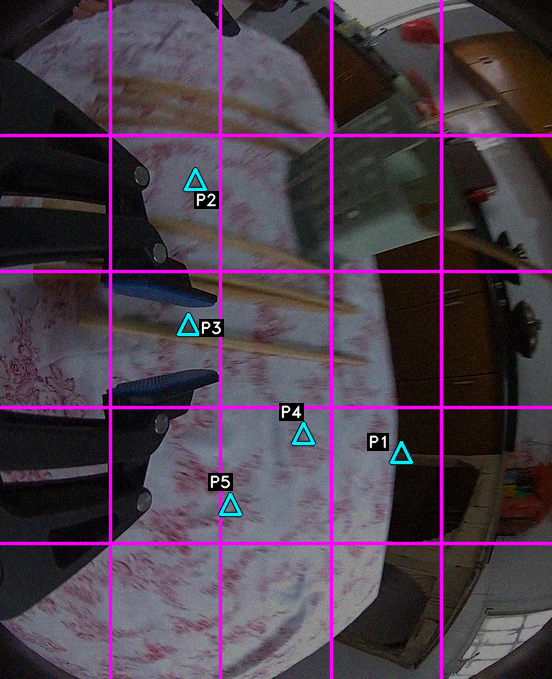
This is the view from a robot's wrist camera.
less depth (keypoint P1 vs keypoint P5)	keypoint P5
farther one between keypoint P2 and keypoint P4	keypoint P4
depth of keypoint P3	0.150 meters
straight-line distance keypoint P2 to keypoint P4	0.213 meters
